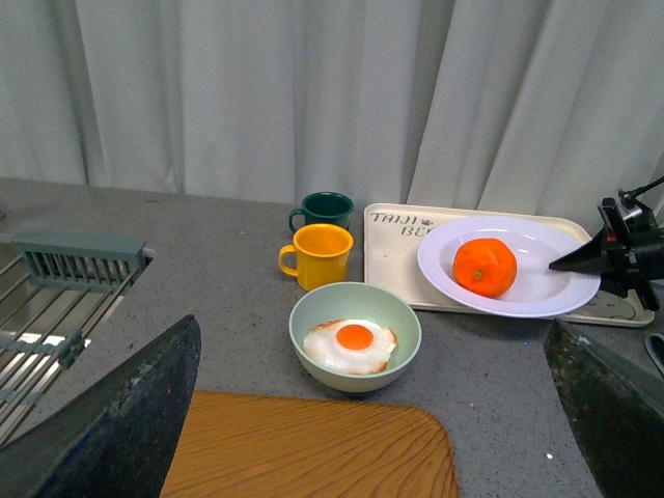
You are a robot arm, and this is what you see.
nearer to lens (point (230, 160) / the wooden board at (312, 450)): wooden board at (312, 450)
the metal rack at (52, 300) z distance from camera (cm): 60.1
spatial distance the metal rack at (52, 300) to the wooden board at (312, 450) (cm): 47.6
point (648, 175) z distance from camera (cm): 66.2
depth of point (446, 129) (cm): 64.7
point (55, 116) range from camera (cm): 70.9
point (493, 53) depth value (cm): 59.2
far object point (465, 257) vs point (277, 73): point (277, 73)
